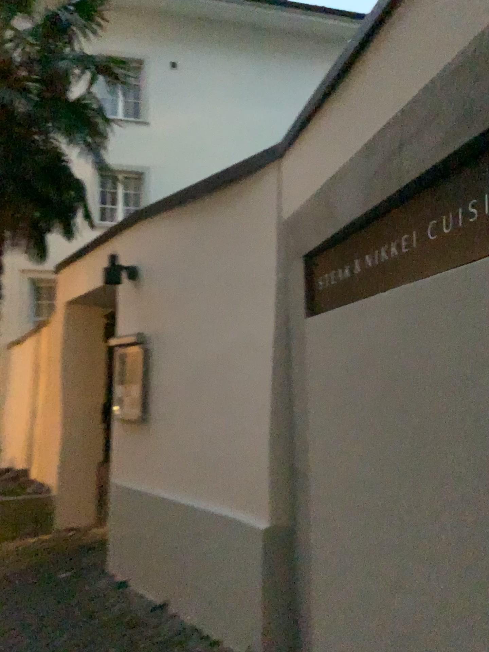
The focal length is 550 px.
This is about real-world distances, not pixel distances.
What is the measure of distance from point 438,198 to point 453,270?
25 cm

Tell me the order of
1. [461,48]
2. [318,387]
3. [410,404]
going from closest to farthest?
[461,48]
[410,404]
[318,387]

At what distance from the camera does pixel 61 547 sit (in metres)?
4.41

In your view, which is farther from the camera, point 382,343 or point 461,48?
point 382,343

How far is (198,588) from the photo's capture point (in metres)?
2.90

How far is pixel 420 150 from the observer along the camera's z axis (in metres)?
1.53

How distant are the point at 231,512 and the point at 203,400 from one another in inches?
25.0

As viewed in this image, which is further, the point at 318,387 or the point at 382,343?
the point at 318,387

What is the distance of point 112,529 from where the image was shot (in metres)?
3.77

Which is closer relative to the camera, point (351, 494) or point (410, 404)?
point (410, 404)

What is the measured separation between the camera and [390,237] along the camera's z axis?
1.80 metres

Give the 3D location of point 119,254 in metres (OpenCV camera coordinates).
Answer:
(-0.94, -0.49, 4.13)

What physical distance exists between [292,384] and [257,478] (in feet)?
1.64

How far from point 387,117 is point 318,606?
1.86 meters

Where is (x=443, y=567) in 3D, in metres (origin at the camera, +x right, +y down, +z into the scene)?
(0.51, 0.63, 1.38)

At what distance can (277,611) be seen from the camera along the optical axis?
8.25 feet

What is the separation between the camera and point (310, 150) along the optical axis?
2.40 meters

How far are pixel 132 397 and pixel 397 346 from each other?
240 cm

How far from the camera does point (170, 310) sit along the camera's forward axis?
3477 millimetres

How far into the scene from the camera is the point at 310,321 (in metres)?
2.36

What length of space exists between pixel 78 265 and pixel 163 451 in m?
2.23

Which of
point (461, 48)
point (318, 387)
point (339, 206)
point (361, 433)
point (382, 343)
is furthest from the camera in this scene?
point (318, 387)

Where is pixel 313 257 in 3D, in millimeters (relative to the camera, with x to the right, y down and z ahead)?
(308, -272, 2406)
